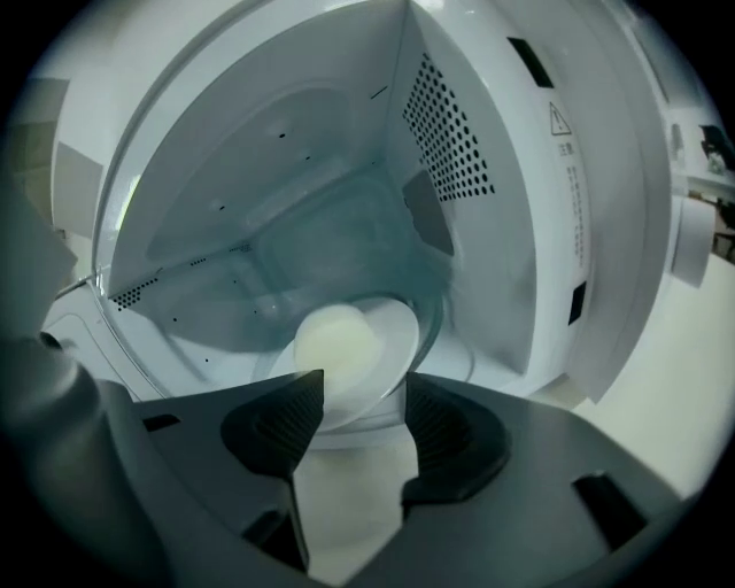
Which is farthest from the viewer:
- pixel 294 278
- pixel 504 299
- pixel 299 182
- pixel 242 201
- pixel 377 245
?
pixel 294 278

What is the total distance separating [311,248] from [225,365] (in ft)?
0.761

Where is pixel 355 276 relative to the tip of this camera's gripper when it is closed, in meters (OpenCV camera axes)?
(-0.014, -0.076, 0.208)

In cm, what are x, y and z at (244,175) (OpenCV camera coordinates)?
(-12.0, -11.1, 13.0)

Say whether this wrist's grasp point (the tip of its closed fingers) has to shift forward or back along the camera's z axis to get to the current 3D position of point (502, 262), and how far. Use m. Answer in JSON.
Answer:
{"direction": "back", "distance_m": 0.037}

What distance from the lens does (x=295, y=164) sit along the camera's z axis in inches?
6.50

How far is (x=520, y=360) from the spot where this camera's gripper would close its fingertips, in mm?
98

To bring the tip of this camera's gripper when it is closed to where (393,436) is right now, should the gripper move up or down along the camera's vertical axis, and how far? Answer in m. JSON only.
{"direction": "down", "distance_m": 0.044}

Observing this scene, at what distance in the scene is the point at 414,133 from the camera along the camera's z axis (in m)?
0.086

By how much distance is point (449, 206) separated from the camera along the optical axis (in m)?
0.098

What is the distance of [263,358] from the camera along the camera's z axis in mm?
216

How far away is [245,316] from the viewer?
0.259 metres

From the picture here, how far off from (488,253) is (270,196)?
26.0cm

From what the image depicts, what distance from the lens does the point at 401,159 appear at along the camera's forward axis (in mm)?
136

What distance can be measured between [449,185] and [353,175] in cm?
20.1

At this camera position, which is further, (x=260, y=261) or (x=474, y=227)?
(x=260, y=261)

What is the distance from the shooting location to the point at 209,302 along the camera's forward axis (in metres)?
0.199

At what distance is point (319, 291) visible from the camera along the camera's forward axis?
33.5 cm

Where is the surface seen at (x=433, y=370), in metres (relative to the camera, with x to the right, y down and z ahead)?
(0.045, 0.056, 0.108)

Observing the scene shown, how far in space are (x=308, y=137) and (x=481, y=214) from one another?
161mm

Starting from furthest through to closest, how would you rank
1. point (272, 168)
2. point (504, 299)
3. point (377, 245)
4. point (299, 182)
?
point (377, 245)
point (299, 182)
point (272, 168)
point (504, 299)

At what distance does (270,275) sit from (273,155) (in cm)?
24.1

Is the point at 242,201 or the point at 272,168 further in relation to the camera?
the point at 242,201

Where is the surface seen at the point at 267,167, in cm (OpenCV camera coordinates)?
(-10.1, -12.3, 13.9)

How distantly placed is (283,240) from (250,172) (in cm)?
17.4

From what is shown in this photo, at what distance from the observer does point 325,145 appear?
0.495 ft
